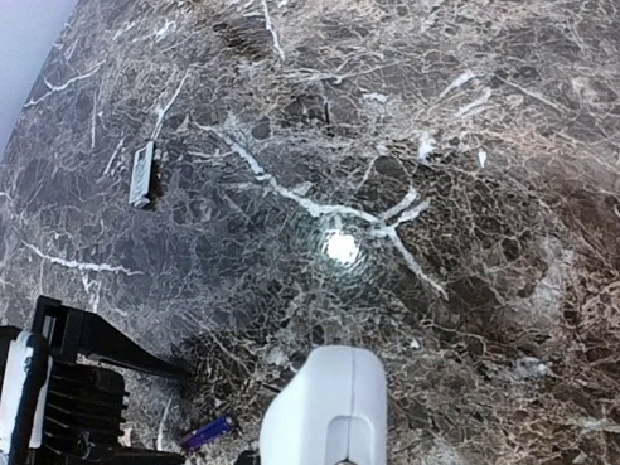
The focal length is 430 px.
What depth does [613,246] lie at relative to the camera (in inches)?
6.16

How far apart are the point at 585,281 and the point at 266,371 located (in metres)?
0.169

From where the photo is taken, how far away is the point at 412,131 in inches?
8.76

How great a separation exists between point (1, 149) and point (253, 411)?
70.4cm

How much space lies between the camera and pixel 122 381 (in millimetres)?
143

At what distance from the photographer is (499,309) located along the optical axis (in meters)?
0.177

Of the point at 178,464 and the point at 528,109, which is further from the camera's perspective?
the point at 178,464

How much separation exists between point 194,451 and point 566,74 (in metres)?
0.305

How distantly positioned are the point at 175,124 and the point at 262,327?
19.0cm

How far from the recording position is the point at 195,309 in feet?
0.884

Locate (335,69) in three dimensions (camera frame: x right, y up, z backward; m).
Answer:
(0.016, 0.103, -0.262)

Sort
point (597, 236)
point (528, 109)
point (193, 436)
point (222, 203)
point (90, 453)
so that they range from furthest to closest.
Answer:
point (222, 203) > point (193, 436) > point (528, 109) > point (597, 236) > point (90, 453)

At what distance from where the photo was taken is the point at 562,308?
0.163 m

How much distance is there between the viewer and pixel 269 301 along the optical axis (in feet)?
0.791

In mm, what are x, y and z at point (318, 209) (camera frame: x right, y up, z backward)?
(5, 13, -240)

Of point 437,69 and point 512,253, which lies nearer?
point 512,253

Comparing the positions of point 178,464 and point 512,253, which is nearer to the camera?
point 512,253

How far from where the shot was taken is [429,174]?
0.695 feet

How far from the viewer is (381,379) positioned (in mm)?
69

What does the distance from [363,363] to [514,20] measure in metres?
0.224

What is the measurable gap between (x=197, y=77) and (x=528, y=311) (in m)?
0.302

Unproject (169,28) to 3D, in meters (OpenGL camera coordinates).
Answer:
(-0.143, 0.210, -0.393)

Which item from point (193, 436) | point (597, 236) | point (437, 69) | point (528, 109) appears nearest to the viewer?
point (597, 236)
